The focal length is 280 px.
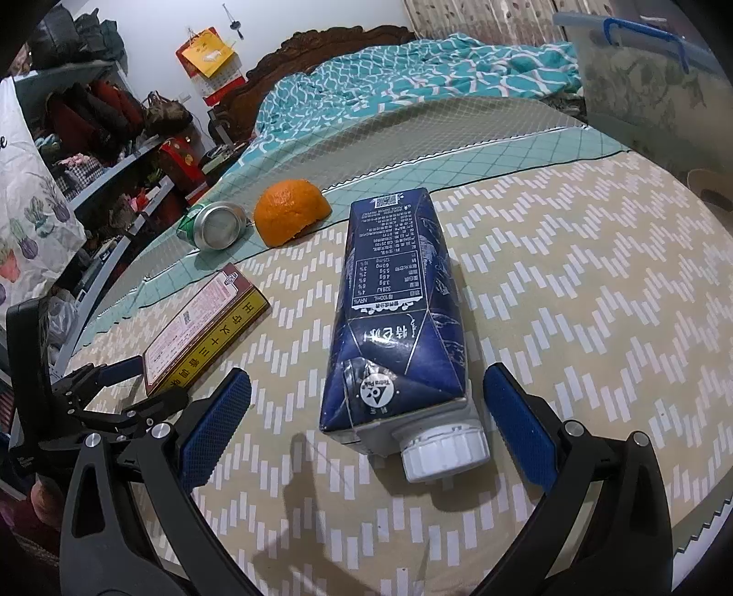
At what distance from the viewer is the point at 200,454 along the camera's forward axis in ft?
0.208

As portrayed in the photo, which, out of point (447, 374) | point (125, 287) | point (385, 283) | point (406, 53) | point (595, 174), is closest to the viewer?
point (447, 374)

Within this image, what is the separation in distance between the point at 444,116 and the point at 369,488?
47.8 centimetres

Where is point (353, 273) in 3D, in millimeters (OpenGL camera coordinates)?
(-5, 8, -109)

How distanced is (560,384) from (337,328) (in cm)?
9.7

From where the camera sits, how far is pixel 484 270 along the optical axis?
0.497 feet

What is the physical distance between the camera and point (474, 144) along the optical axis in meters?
0.273

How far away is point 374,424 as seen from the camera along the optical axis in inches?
2.82

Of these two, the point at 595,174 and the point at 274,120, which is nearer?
the point at 595,174

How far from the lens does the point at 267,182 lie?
0.449 m

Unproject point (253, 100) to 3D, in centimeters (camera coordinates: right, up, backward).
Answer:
(-85.3, 146.8, -163.8)

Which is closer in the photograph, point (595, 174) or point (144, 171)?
point (595, 174)

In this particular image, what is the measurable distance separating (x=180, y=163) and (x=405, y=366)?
2186mm

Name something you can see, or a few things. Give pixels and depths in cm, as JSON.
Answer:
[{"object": "box", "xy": [206, 325], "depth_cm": 17.3}]

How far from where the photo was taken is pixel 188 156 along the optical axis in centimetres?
163.6

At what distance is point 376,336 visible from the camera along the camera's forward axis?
8.6 cm

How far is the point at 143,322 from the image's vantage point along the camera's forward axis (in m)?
0.280

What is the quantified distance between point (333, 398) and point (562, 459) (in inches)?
2.70
